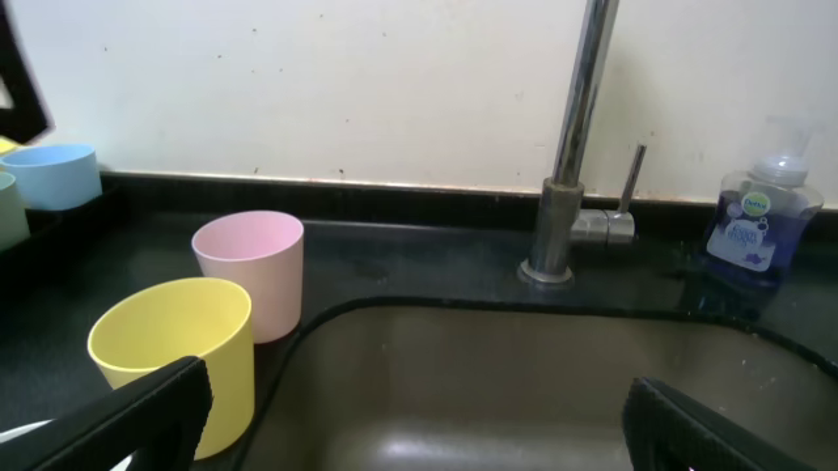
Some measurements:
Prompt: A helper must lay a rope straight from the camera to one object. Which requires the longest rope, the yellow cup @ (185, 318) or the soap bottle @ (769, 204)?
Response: the soap bottle

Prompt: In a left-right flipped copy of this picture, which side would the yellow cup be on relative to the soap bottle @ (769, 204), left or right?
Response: right

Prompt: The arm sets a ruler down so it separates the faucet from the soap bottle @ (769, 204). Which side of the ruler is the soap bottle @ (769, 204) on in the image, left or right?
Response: right

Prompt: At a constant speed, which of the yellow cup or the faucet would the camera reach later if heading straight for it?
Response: the faucet

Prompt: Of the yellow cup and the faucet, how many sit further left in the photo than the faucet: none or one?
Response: one

